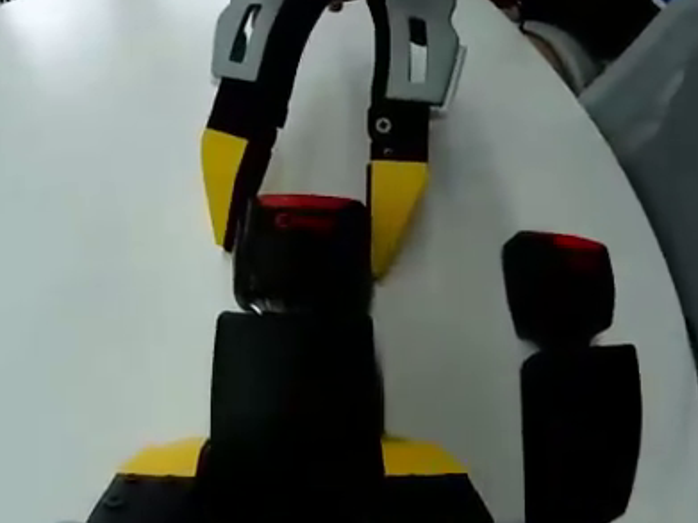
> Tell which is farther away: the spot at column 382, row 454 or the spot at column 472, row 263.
The spot at column 472, row 263
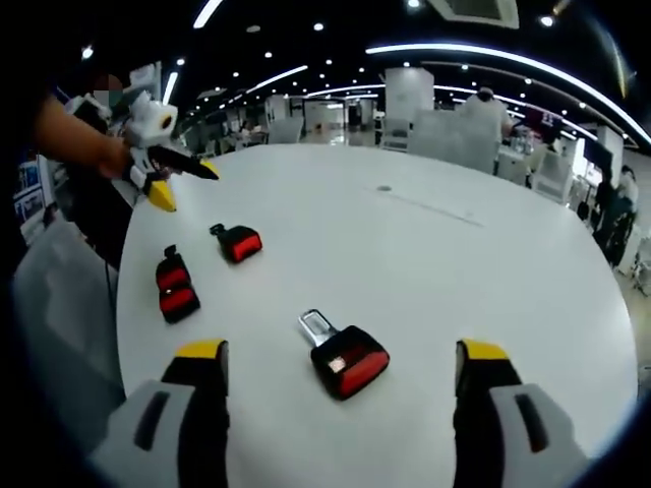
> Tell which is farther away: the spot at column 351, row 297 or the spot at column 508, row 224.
The spot at column 508, row 224
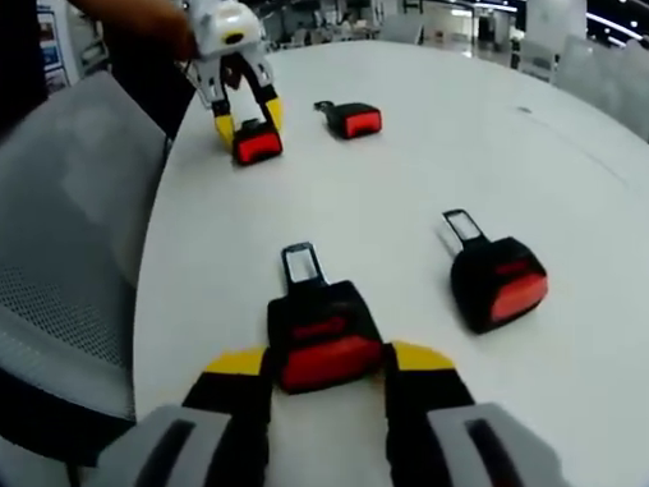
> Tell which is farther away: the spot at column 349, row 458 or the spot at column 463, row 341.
The spot at column 463, row 341
